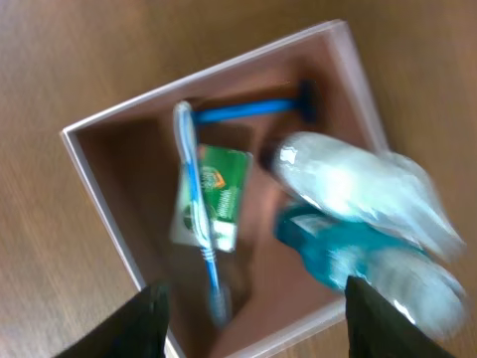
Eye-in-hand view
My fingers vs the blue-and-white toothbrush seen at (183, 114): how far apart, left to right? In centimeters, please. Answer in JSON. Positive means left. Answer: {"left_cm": 5.9}
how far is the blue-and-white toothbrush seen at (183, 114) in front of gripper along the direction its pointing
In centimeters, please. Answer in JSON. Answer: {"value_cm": 20.4}
